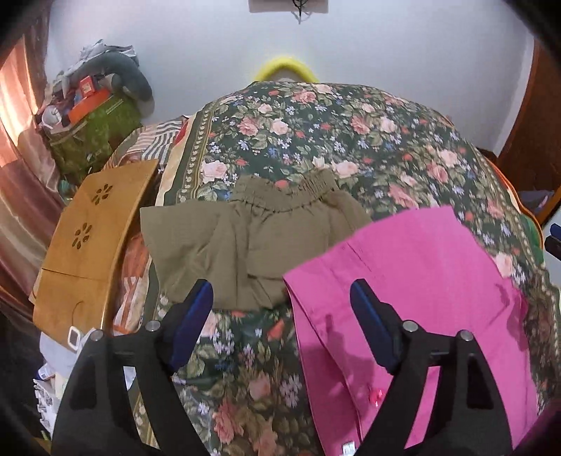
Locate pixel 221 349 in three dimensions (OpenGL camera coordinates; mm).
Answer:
(-77, -155, -233)

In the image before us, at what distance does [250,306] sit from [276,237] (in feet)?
0.34

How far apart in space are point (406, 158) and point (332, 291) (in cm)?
31.3

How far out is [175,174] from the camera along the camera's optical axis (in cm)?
39.8

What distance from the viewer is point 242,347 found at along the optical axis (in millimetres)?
247

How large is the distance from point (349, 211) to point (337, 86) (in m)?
0.47

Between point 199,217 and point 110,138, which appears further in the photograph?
point 110,138

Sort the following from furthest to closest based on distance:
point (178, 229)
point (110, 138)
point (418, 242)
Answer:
point (110, 138) > point (178, 229) > point (418, 242)

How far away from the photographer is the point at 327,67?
0.99m

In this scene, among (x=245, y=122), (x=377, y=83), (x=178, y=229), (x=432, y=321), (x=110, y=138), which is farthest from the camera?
(x=377, y=83)

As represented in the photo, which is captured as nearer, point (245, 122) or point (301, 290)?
point (301, 290)

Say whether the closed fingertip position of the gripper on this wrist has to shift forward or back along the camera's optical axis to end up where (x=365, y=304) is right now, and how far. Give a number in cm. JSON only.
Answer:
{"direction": "back", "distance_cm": 4.1}

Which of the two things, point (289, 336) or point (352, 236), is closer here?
point (289, 336)

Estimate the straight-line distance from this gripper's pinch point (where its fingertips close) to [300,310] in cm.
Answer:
8.3

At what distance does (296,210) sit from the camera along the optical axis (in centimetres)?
32.8

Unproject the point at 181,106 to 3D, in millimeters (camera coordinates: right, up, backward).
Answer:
(-663, 790, -1154)

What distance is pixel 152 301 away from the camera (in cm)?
24.4

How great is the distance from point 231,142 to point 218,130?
0.06 m

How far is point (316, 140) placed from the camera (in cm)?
43.9

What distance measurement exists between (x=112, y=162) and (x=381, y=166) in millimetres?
875

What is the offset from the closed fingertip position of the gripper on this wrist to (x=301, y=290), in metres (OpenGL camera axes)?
(0.020, -0.029, -0.076)

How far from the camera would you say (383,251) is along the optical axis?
0.21m

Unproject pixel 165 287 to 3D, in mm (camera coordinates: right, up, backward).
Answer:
(-152, -79, -245)

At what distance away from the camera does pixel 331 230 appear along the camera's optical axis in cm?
27.0

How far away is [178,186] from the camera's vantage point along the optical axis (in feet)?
1.22

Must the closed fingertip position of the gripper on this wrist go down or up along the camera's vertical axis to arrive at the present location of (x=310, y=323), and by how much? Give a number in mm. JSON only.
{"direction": "down", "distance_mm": 56}

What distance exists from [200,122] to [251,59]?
2.746ft
